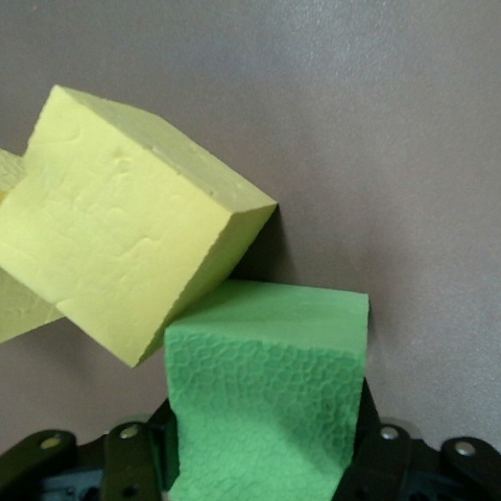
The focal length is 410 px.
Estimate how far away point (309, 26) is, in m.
0.154
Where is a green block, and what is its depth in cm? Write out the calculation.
Location: (267, 357)
Edges: (169, 390), (360, 390)
Apparent span = 360 − 169 = 191 px
Real span ≈ 5.8 cm
Distance from the camera = focal length × real span ÷ apparent span = 410 × 5.8 ÷ 191 = 12.5 cm
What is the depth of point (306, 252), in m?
0.170
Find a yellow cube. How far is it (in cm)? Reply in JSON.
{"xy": [125, 223], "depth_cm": 11.6}
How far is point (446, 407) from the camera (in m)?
0.171
